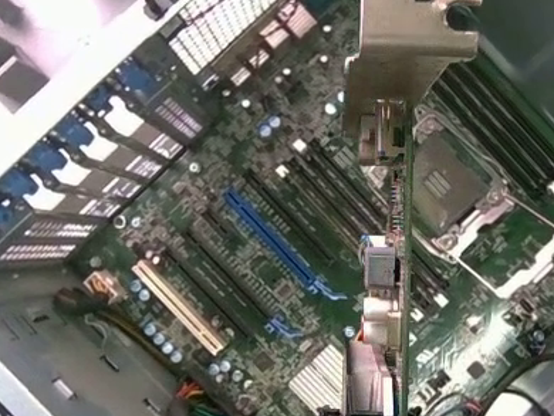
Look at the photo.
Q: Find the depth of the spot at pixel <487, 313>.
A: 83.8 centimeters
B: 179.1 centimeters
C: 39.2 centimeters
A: C
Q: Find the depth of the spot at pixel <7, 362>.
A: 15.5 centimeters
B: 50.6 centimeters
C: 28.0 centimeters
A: C
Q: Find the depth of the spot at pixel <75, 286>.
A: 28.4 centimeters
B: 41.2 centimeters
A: B
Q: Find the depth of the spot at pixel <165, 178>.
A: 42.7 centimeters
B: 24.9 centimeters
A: A
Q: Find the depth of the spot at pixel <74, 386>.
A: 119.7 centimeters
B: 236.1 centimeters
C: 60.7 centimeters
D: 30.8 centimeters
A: D
